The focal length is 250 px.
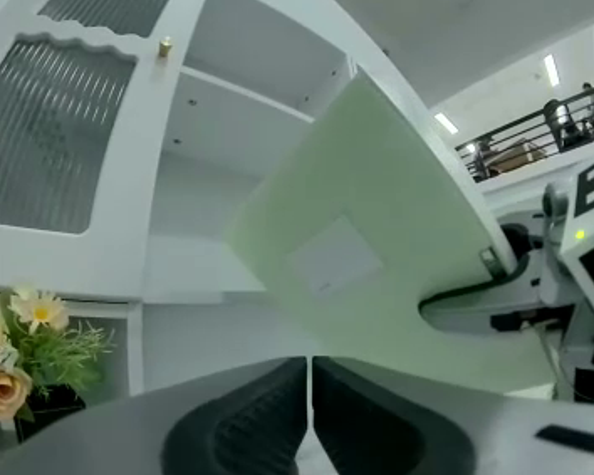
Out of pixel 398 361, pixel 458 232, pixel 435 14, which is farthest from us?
pixel 435 14

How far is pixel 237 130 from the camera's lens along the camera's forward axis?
1.506ft

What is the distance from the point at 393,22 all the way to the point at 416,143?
4716 mm

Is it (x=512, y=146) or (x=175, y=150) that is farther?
(x=512, y=146)

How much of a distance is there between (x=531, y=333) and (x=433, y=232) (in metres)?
0.111

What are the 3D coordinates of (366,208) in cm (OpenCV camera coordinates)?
(5.1, -2.1, 17.9)

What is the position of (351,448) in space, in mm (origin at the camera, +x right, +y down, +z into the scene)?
(20, 79, 78)

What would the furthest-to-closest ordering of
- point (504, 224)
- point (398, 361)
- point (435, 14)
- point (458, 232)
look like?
point (435, 14) > point (398, 361) > point (504, 224) > point (458, 232)

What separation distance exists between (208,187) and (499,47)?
540.8 centimetres

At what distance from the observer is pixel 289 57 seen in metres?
0.608

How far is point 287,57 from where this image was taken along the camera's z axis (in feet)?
1.993

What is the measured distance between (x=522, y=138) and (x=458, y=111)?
1.412m

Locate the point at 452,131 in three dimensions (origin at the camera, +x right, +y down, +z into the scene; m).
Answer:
(3.217, -2.186, 4.491)

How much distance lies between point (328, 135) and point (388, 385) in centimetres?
15.2

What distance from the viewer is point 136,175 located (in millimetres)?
250

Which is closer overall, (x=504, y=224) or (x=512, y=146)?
(x=504, y=224)

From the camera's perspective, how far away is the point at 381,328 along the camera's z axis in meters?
0.222

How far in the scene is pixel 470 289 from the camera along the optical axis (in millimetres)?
162

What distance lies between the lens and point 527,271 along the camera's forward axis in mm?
132

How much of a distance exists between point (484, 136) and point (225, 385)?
560.1 cm

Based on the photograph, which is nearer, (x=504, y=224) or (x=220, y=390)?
(x=220, y=390)

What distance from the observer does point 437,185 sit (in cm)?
14.9

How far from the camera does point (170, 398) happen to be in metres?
0.067
